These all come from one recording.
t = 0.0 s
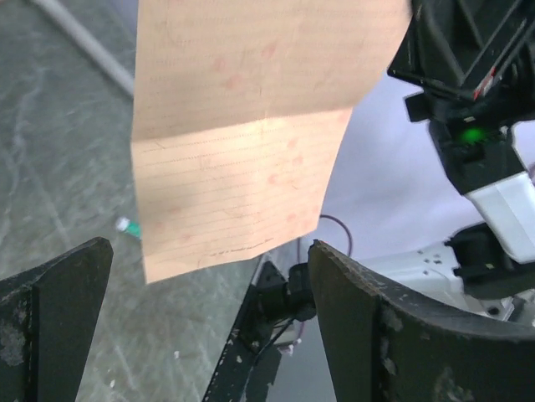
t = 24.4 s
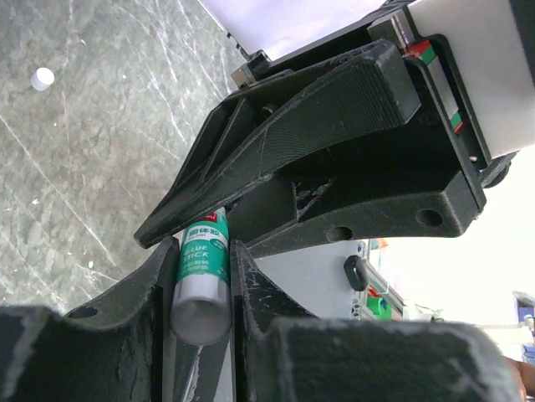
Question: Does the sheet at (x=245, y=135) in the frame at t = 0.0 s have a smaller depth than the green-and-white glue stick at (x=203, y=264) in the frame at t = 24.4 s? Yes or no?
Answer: No

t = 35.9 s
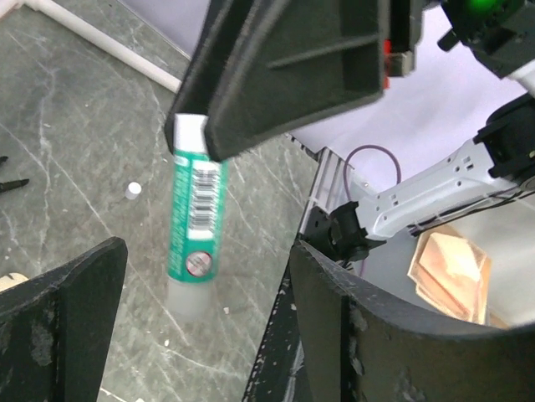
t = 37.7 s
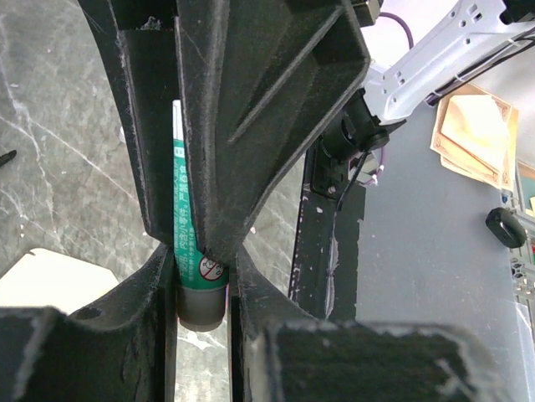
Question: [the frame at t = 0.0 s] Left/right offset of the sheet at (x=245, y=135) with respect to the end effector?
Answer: Right: 1.8 cm

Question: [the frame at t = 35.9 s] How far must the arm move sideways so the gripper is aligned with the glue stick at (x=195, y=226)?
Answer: Left: 0.3 cm

